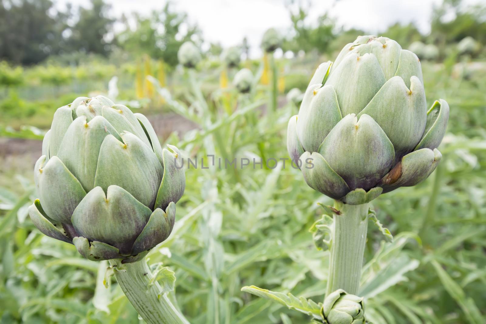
[INFO] the artichoke near 367,123 aperture needed: 9.8 cm
[INFO] the thick green stalk near 347,247 distance to camera: 30.1 cm
[INFO] the thick green stalk near 347,247 grasp width: 2.2 cm
[INFO] foreground pick, the artichoke near 367,123 vs the serrated green leaf near 287,300: the artichoke
